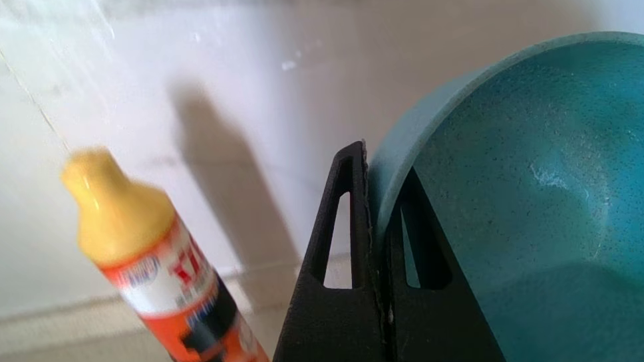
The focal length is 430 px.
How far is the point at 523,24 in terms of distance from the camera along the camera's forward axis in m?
0.304

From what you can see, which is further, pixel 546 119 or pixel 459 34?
pixel 459 34

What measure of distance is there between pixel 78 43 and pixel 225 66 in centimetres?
10.7

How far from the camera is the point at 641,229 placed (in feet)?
0.545

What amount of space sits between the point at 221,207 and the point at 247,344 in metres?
0.123

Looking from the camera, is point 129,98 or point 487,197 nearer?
point 487,197

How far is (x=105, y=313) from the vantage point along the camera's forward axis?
45.0 cm

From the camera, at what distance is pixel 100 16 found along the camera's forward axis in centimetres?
30.3

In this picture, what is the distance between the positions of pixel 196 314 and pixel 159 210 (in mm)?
72

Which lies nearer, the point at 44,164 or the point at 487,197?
the point at 487,197

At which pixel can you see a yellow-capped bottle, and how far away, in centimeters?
[164,279], 25.7 centimeters

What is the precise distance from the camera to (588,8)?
0.297 meters

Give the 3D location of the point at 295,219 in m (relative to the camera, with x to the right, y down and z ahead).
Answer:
(-0.024, 0.035, 0.392)

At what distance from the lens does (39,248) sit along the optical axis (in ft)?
1.364

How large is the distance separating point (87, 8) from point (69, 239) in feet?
0.722

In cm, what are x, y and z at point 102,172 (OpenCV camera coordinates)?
(-11.9, -0.5, 23.6)

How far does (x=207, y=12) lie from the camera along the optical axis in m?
0.301

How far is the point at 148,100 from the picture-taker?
336 mm
